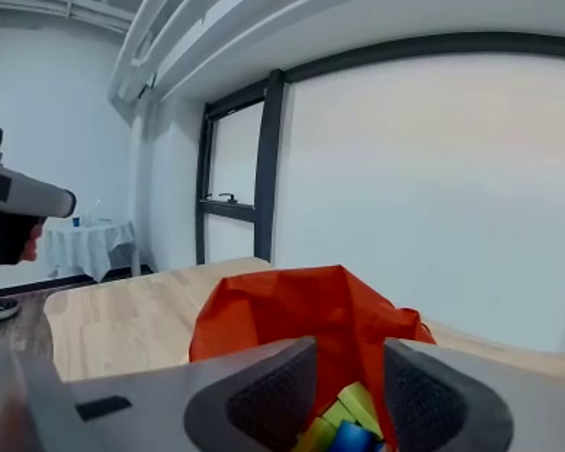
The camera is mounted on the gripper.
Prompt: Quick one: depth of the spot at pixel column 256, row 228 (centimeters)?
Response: 140.4 cm

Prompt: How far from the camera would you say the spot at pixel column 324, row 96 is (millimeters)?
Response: 1083 mm

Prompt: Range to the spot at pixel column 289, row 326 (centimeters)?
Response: 19.3 cm

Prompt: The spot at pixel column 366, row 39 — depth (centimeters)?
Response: 77.9 cm

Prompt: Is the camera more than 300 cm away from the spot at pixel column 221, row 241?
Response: No

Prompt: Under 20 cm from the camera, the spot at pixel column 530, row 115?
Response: No

